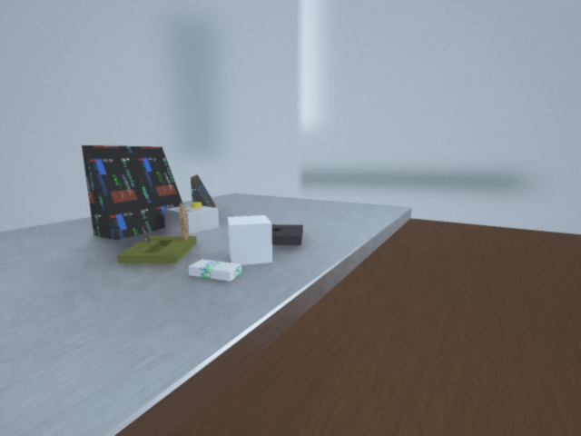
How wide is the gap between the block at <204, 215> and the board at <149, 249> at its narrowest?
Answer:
2.0 inches
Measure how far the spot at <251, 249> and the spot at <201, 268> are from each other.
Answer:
2.6 inches
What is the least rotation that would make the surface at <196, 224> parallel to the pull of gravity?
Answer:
0°
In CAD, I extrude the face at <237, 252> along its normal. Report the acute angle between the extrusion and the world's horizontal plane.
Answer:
0°
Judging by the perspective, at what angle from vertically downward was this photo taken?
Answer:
78°
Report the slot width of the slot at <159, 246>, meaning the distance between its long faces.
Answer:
0.8 inches
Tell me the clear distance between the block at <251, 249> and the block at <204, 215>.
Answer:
5.4 inches
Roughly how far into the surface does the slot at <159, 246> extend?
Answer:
0.3 inches
